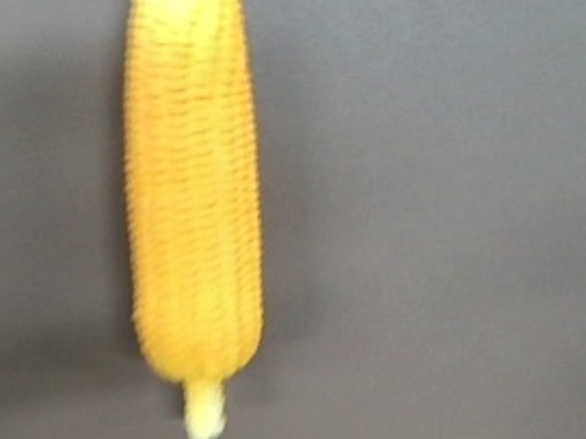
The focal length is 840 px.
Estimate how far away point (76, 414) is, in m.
0.364
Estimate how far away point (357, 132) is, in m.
0.327
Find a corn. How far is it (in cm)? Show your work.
Pixel: (191, 107)
Edges: (127, 161), (256, 155)
Span in pixels = √((256 − 127)² + (161 − 155)²) = 129 px
Actual span ≈ 4.6 cm
Depth = focal length × actual span ÷ span in pixels = 840 × 4.6 ÷ 129 = 30.0 cm
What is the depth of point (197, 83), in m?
0.282
